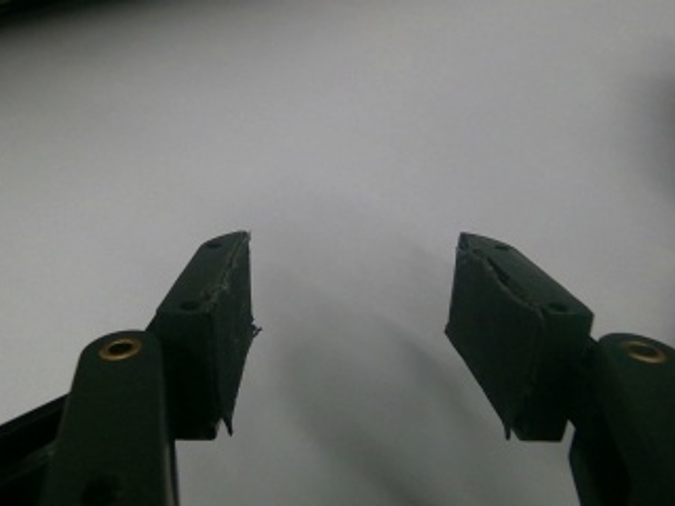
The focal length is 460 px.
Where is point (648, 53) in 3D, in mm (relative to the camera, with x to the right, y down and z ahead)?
(119, -77, 180)

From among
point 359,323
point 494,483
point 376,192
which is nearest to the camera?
point 494,483

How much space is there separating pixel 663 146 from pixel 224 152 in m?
0.146

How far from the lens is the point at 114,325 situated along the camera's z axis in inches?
4.95

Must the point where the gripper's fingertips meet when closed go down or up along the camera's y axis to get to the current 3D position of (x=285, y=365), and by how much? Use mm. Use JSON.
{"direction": "down", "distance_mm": 23}

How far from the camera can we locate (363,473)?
103 mm

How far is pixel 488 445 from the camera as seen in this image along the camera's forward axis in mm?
105

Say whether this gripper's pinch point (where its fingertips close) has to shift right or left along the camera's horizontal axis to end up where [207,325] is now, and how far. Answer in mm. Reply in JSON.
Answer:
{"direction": "left", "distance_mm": 23}

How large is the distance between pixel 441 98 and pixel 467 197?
0.158ft

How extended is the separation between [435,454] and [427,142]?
10.1cm

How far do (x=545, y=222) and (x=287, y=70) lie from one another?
11.5 centimetres

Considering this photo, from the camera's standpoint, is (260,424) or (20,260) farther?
(20,260)

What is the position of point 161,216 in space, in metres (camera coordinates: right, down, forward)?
(-0.057, -0.012, 0.146)

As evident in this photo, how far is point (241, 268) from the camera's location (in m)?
0.088

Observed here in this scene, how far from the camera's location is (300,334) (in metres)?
0.122

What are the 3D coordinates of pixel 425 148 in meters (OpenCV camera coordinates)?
(0.030, -0.036, 0.158)

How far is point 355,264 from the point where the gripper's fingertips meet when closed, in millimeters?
21

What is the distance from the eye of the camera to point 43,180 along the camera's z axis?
6.21 inches

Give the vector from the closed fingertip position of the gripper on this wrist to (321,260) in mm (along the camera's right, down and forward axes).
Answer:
(-8, -4, 22)

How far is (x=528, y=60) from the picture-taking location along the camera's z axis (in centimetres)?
18.2

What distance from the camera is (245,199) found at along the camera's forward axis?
0.149 m

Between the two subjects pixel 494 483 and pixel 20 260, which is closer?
pixel 494 483

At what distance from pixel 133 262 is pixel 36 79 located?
0.119 meters

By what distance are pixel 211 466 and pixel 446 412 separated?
56mm

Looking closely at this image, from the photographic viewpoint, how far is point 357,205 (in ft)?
0.478

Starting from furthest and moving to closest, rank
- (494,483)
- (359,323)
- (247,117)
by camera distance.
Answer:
(247,117), (359,323), (494,483)

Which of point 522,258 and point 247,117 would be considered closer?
point 522,258
